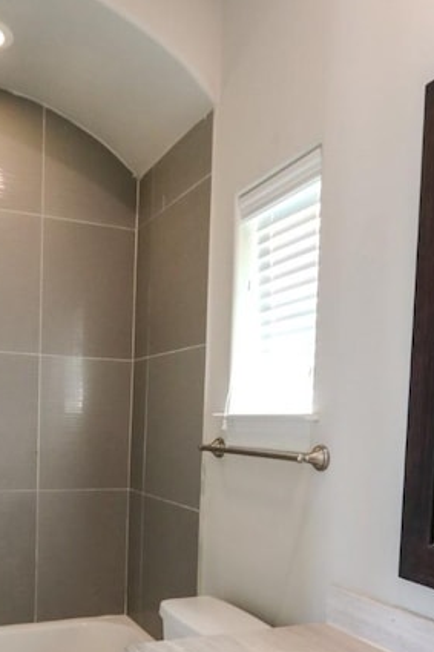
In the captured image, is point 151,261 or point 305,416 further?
point 151,261

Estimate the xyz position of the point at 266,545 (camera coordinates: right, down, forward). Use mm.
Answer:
(140, 631, 1794)

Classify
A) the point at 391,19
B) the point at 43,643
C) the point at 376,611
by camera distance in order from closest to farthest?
the point at 376,611
the point at 391,19
the point at 43,643

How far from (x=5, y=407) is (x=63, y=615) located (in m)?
0.93

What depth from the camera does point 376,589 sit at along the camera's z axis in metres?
1.36

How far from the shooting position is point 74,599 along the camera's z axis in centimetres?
267

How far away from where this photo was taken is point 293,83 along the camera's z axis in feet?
6.40

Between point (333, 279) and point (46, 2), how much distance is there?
135 centimetres

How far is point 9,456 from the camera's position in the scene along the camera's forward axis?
2.65 metres

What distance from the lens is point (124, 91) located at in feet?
8.61

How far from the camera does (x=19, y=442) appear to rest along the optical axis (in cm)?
267

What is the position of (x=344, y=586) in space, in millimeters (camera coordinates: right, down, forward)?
(295, 605, 1437)

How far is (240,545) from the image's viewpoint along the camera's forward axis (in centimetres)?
192

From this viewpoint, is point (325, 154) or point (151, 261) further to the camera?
point (151, 261)

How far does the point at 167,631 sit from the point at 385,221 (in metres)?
1.25

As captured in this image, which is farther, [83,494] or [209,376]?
[83,494]

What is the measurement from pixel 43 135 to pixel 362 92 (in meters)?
1.63

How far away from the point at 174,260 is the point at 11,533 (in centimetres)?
129

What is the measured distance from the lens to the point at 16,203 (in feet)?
9.18

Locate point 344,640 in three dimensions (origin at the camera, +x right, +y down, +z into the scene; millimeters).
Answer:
(279, 686, 1331)

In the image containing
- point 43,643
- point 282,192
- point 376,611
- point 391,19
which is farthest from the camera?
point 43,643

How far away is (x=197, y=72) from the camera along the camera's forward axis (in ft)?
7.70

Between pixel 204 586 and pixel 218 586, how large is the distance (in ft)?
0.36
